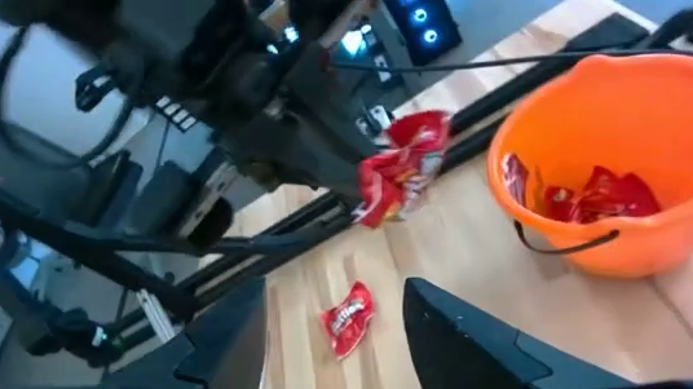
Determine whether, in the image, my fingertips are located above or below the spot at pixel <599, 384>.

Above.

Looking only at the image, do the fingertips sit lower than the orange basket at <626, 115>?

Yes.

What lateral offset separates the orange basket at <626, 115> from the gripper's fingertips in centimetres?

Right: 26.5 centimeters.

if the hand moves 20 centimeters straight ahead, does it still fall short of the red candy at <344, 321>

Yes.

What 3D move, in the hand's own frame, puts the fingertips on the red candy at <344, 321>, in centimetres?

Right: 3.4 centimeters; down: 22.7 centimeters; forward: 34.4 centimeters.

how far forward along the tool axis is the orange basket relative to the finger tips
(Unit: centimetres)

27.5 centimeters.

